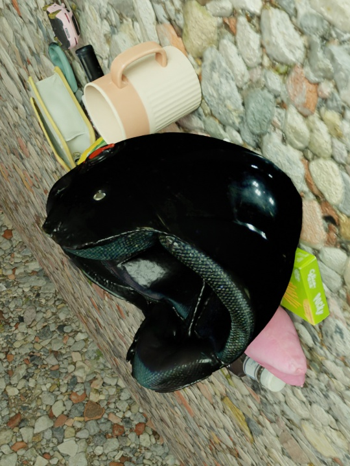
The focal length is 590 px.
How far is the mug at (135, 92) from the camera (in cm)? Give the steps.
Endpoints: (91, 122), (191, 63)
Actual span ≈ 12.7 cm
Span in the image = √((191 - 91)² + (122 - 63)²) = 116 px
Distance = focal length × actual span / span in the image = 590 × 12.7 / 116 = 64.6 cm
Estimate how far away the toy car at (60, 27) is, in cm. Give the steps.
Endpoints: (53, 2), (75, 49)
Actual span ≈ 7.6 cm
Span in the image = √((75 - 53)² + (49 - 2)²) = 52 px
Distance = focal length × actual span / span in the image = 590 × 7.6 / 52 = 86.2 cm
